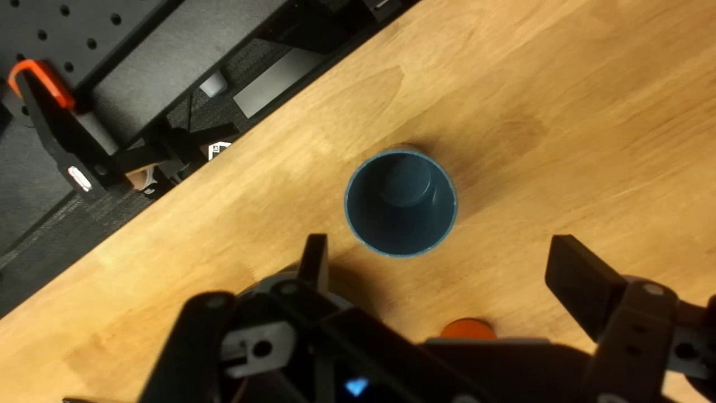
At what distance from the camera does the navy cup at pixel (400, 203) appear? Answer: 367 mm
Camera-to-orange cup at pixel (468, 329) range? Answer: 378 mm
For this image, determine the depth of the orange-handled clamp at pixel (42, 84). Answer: 281 mm
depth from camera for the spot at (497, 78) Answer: 325 mm
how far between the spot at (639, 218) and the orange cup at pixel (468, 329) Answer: 173 mm
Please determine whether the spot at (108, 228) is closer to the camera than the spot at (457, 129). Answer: No
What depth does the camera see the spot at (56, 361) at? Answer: 480 mm
